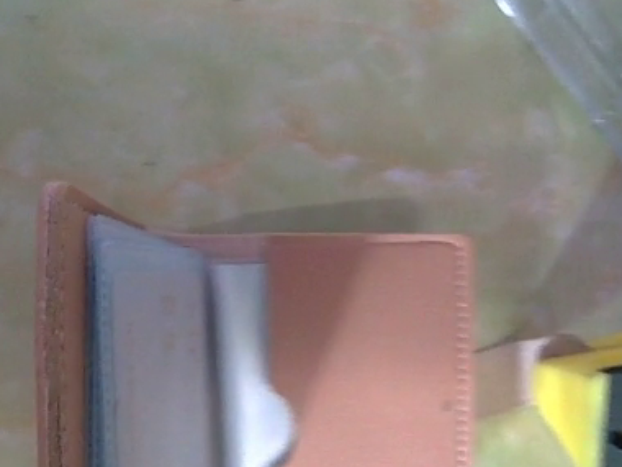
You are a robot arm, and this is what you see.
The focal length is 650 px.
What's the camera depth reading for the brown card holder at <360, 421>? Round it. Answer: ~17 centimetres.
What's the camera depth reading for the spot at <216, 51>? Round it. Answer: ~18 centimetres.
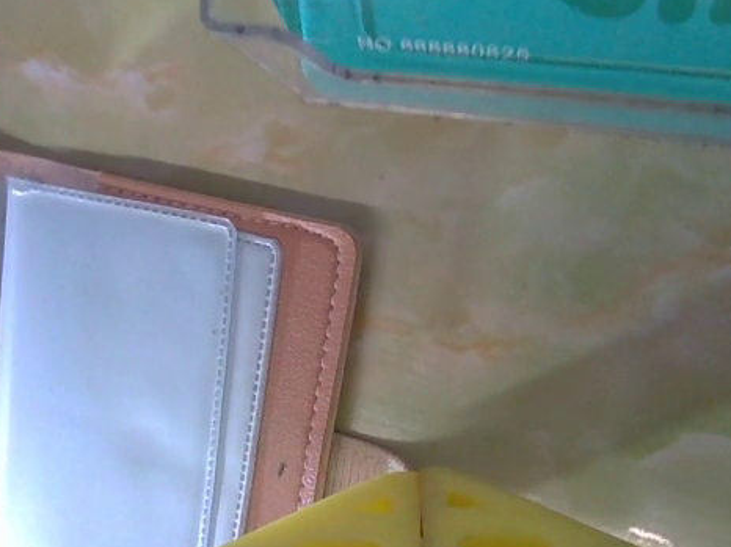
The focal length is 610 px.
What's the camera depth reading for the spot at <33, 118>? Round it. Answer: ~14 centimetres.
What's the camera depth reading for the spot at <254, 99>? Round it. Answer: ~12 centimetres.
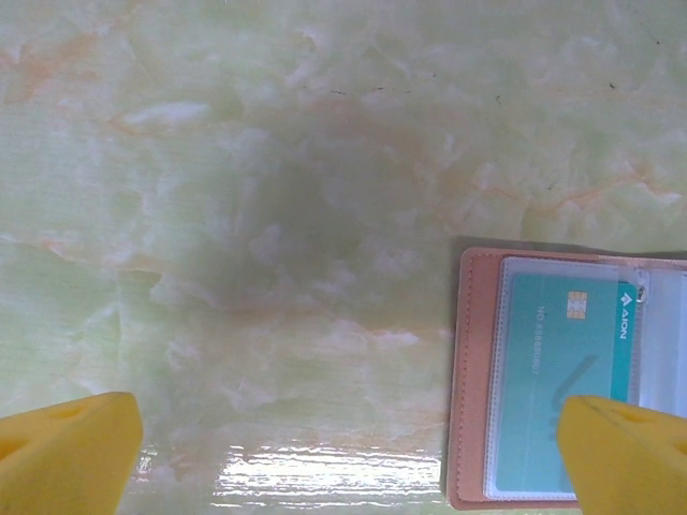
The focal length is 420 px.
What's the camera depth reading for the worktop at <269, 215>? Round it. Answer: ~16 centimetres.
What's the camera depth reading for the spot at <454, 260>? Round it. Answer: ~17 centimetres.
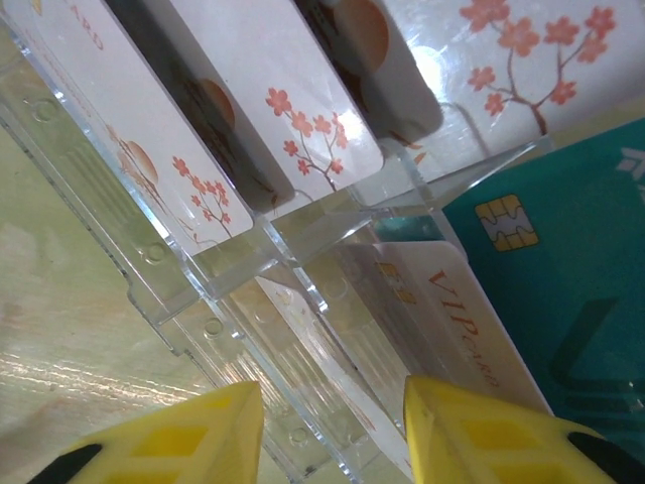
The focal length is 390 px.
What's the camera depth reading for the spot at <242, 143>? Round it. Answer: ~9 centimetres.
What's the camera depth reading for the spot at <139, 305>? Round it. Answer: ~15 centimetres.
